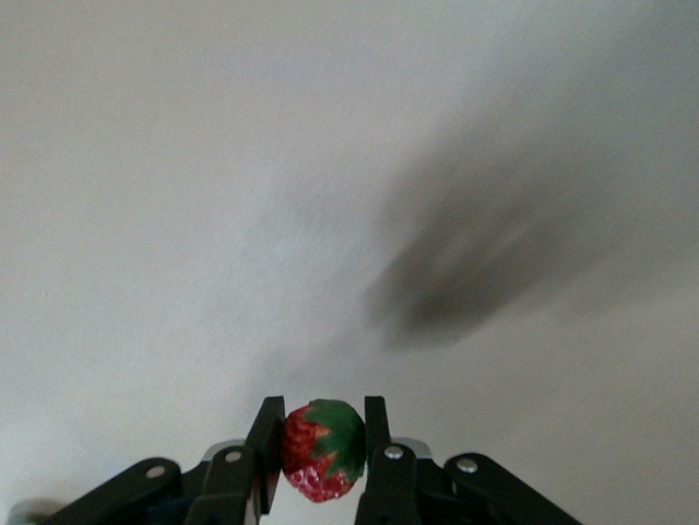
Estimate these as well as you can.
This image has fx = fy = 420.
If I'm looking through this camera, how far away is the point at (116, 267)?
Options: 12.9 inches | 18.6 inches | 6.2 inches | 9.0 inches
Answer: 9.0 inches
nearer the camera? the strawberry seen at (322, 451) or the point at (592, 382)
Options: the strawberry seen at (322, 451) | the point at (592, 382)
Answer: the strawberry seen at (322, 451)
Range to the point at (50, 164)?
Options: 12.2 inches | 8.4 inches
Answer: 8.4 inches
